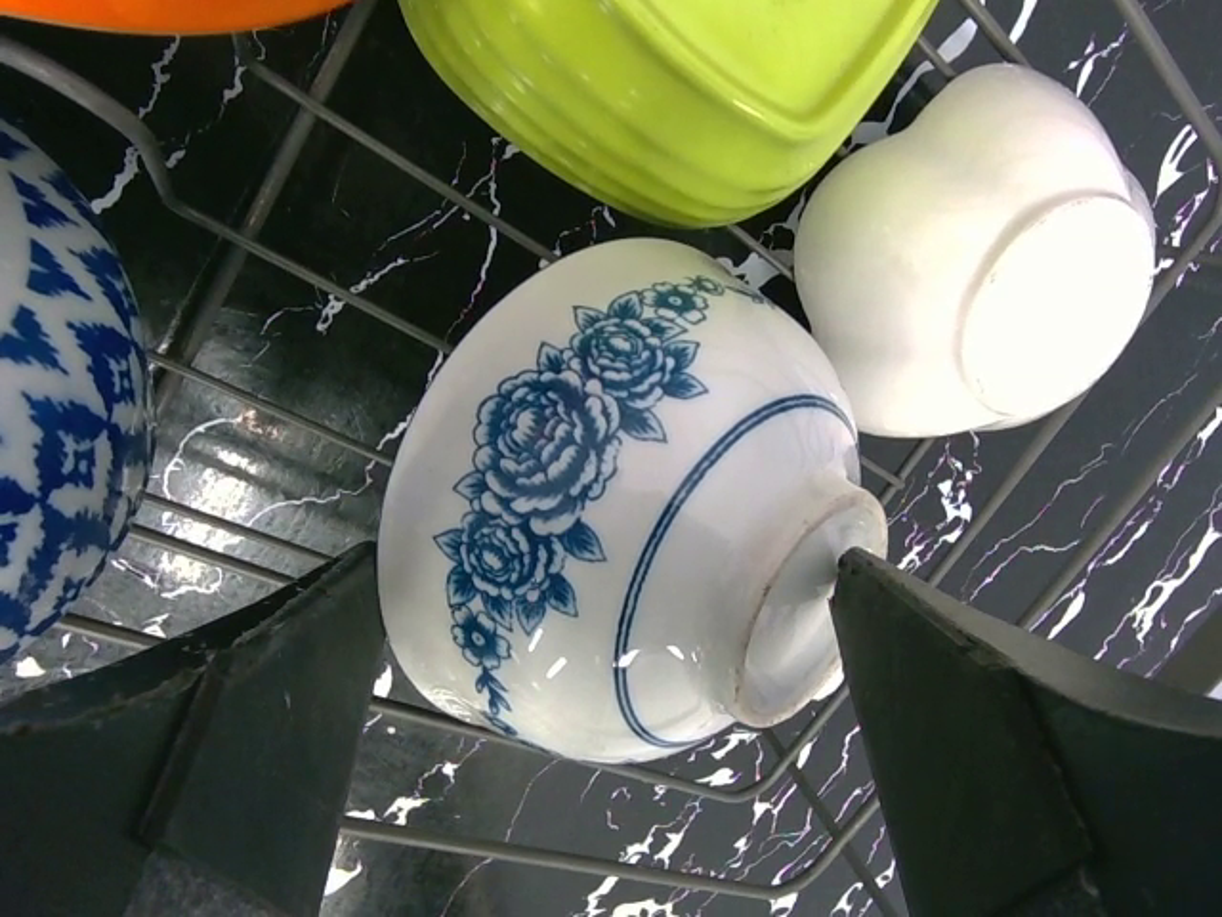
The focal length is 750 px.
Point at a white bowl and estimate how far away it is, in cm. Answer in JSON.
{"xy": [974, 256], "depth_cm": 16.6}
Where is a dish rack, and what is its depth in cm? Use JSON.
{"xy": [753, 243], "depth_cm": 20.9}
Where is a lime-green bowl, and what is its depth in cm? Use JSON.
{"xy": [684, 113], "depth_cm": 12.5}
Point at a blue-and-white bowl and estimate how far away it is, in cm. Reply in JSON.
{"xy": [73, 367], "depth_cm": 10.5}
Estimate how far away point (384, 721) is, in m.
0.239
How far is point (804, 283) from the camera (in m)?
0.188
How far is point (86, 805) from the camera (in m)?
0.063
